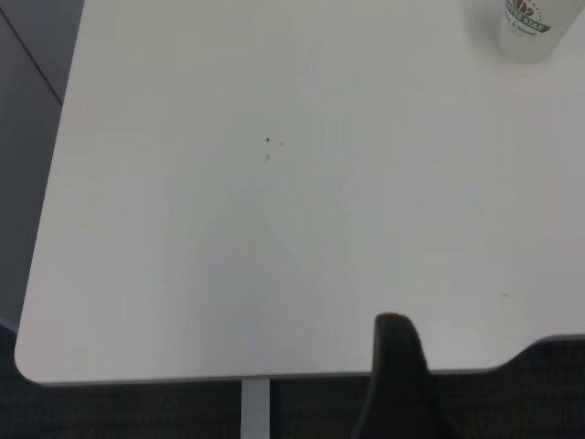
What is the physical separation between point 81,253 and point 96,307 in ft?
0.182

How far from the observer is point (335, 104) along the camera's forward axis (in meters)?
0.572

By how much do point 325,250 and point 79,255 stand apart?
0.730ft

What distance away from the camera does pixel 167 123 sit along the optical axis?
22.44 inches

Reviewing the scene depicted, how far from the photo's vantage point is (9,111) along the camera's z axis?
102.1 centimetres

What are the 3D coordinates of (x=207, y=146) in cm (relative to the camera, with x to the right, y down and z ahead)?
(-9.1, -7.9, 55.6)

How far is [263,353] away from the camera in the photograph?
0.463m

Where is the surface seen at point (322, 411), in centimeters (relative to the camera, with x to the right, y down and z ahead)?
(5.2, 41.0, 124.6)

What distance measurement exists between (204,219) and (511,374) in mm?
977

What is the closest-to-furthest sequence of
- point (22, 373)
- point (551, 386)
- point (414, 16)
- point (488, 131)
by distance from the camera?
point (22, 373) < point (488, 131) < point (414, 16) < point (551, 386)

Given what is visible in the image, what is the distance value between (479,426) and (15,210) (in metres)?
1.036

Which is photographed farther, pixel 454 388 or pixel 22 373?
pixel 454 388

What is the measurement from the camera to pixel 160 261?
50.4cm

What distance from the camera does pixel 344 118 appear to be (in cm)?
56.4

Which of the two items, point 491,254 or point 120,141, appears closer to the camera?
point 491,254

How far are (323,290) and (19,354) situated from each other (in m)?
0.259

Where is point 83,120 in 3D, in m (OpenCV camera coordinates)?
(-0.219, -0.108, 0.576)

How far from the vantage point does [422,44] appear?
0.601m

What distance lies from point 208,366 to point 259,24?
377 mm

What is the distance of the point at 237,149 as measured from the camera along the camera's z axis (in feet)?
1.814

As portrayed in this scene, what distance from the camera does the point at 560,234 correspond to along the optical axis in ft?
1.636

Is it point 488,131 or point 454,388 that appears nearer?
point 488,131

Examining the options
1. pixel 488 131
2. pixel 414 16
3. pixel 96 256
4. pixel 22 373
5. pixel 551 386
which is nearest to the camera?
pixel 22 373
